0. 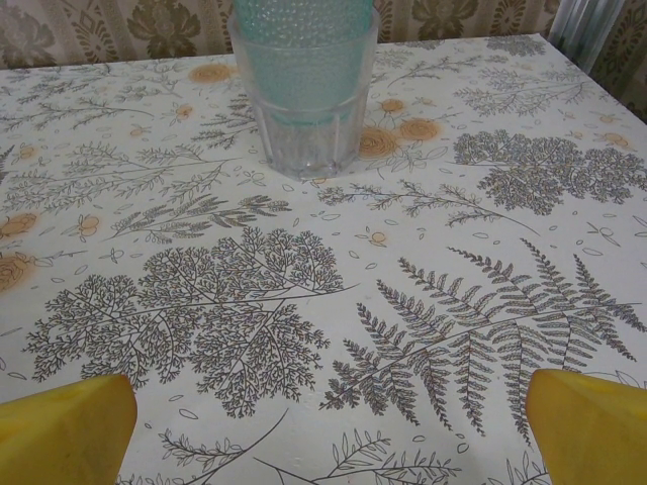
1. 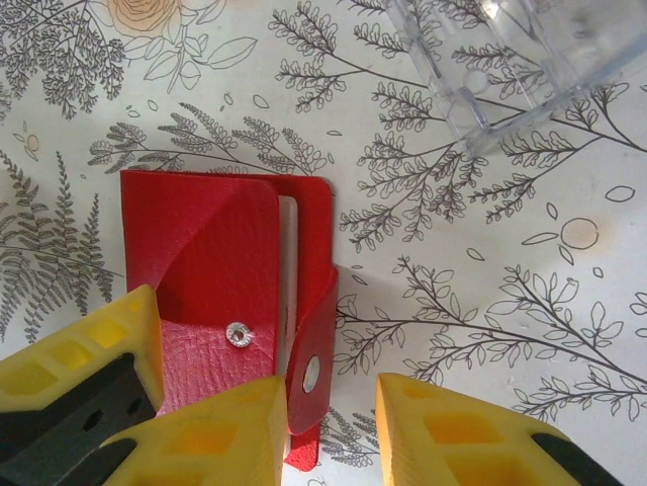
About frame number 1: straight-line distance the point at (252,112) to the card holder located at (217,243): 0.047 m
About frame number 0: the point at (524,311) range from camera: 0.193 m
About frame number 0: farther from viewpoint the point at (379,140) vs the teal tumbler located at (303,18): The point at (379,140)
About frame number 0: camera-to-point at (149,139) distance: 0.297 m
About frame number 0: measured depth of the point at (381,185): 0.257 m
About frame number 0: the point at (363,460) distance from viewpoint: 0.151 m
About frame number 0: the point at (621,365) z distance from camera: 0.173 m
